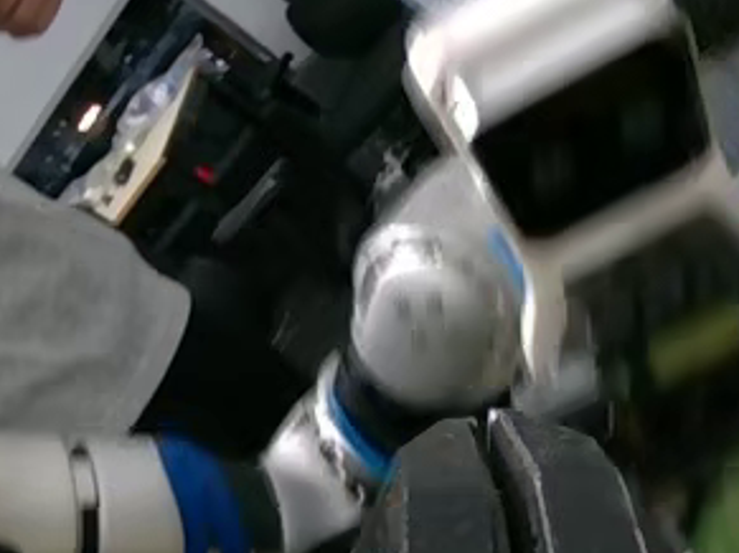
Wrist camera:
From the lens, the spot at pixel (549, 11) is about 17.4 cm away.
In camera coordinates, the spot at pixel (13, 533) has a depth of 33.7 cm.
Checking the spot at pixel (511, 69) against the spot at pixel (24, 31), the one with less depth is the spot at pixel (511, 69).
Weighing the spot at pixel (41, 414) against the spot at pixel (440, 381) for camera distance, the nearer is the spot at pixel (440, 381).
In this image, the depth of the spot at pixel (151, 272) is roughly 92.5 cm.
